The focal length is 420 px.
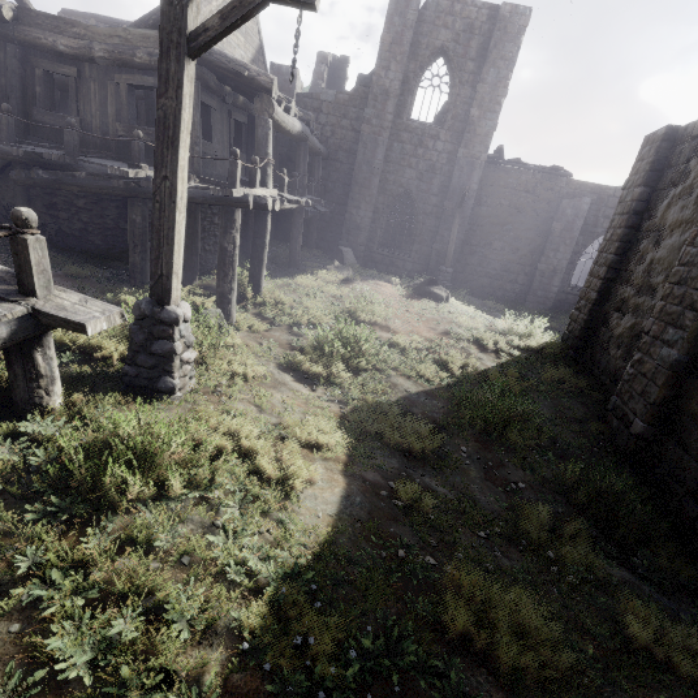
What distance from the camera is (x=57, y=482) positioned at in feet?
11.1

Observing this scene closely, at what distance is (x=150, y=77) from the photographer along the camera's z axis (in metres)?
10.4

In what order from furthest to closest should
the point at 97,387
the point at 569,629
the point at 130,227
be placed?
the point at 130,227 > the point at 97,387 > the point at 569,629

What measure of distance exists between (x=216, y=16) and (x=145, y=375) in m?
3.97

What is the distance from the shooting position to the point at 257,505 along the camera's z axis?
3785 millimetres

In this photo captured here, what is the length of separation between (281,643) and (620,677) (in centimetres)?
267

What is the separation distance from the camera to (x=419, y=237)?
71.0ft

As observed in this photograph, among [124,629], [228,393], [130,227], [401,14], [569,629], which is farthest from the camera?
[401,14]

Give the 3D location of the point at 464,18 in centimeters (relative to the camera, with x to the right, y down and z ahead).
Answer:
(497, -1433, 1897)

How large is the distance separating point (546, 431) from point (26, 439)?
8.26m

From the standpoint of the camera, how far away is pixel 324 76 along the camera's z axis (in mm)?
26682

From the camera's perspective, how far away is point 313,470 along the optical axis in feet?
14.9

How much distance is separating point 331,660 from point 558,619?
2.10 meters

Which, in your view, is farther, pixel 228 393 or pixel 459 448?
pixel 459 448

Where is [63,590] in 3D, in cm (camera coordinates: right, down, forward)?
(-182, 154, 252)

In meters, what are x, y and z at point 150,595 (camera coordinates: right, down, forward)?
(-1.32, 1.64, 2.65)

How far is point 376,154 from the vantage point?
2033 centimetres

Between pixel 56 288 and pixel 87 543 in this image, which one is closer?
pixel 87 543

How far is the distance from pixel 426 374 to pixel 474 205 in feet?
48.3

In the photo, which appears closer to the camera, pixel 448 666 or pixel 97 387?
pixel 448 666

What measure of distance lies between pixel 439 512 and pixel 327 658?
8.23ft

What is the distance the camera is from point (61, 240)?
11.9 meters

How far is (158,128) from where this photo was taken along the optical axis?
14.8 feet
